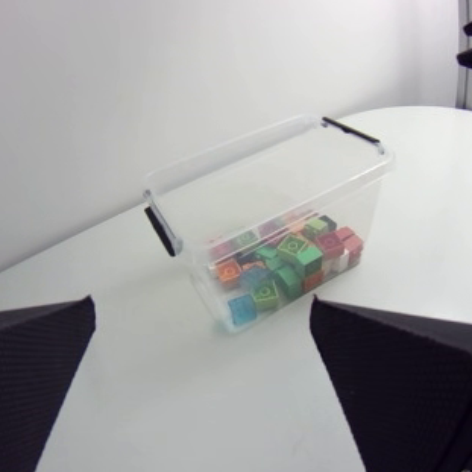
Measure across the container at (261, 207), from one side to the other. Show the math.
True size ≈ 23.0 cm
Edges: (244, 137), (322, 283)
Apparent size = sqrt((322 - 244)^2 + (283 - 137)^2) = 166 px
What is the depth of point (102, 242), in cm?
65.6
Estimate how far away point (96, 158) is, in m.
0.657
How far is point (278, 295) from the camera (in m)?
0.419
